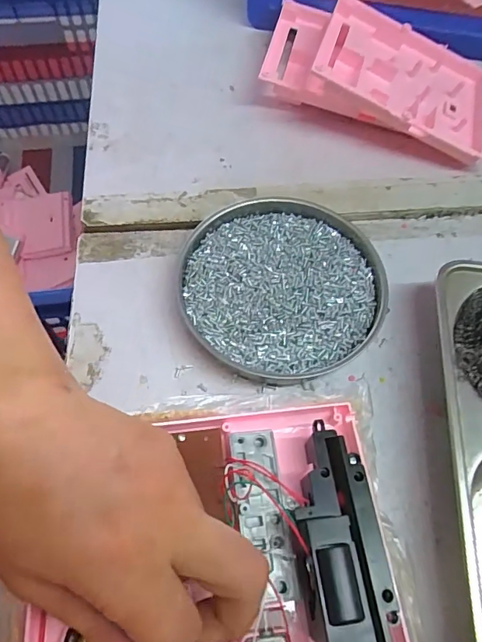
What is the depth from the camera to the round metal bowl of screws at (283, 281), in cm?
31.4
